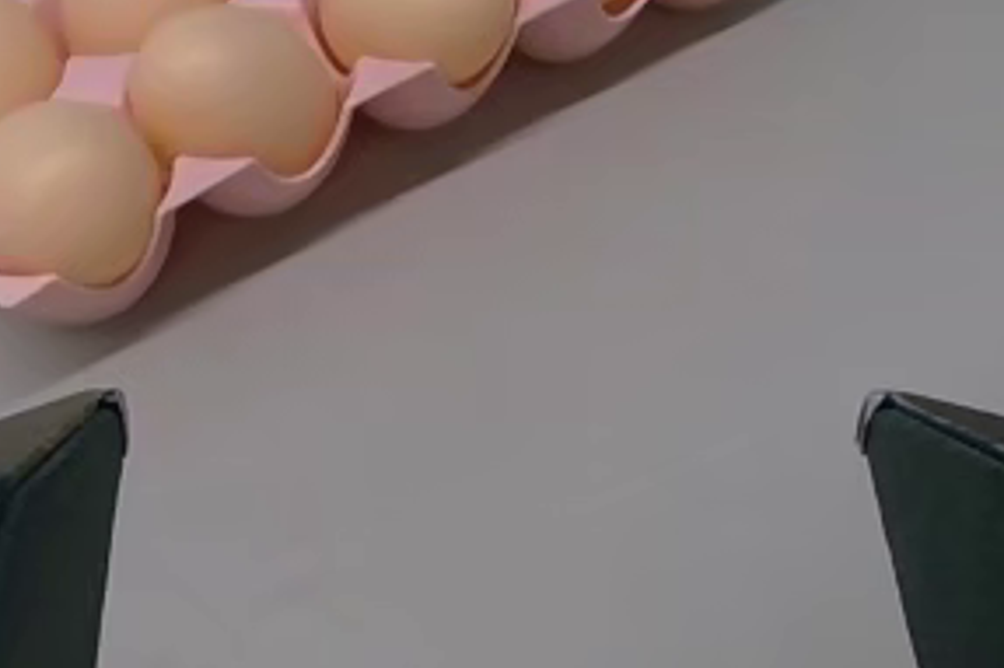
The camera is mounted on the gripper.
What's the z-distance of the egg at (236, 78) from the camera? 27.6 cm
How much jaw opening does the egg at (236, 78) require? 4.3 cm
